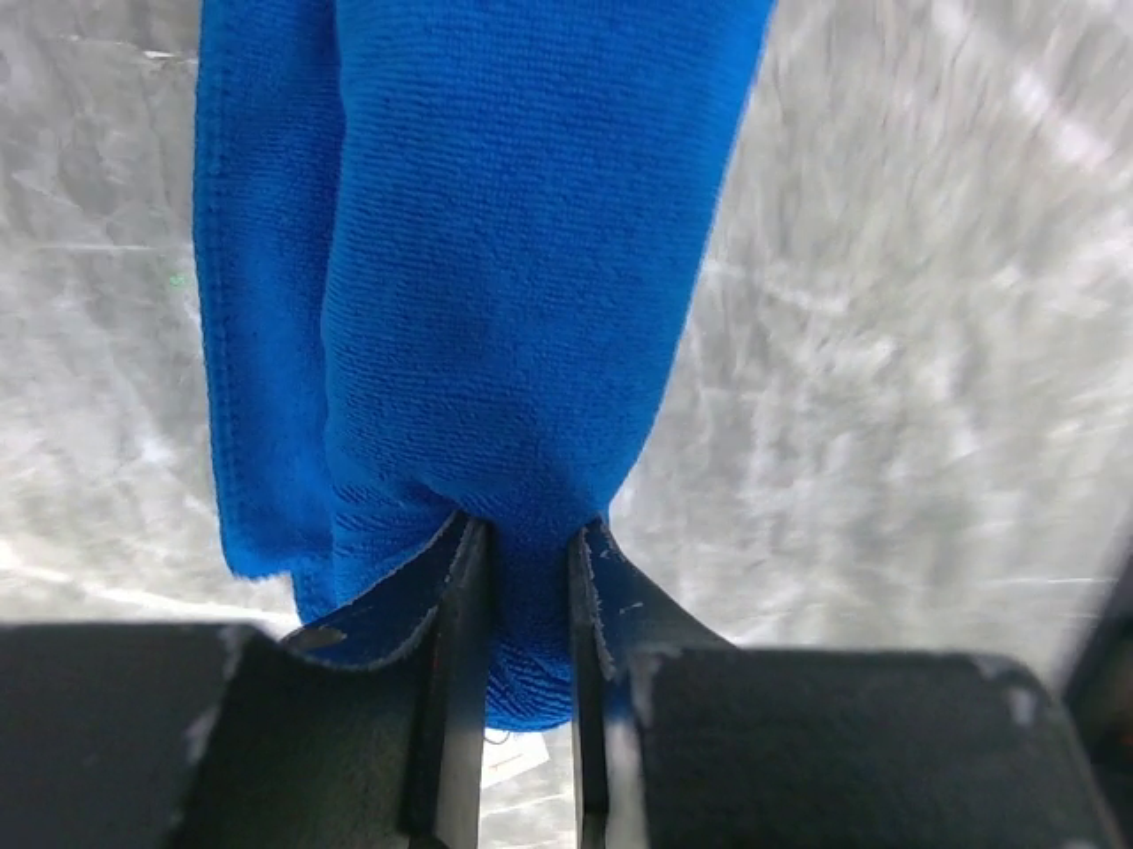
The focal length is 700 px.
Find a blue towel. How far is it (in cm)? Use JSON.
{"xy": [454, 195], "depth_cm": 10.6}
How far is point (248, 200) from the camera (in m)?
0.131
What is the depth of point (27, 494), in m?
0.154
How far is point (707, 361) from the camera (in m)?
0.182
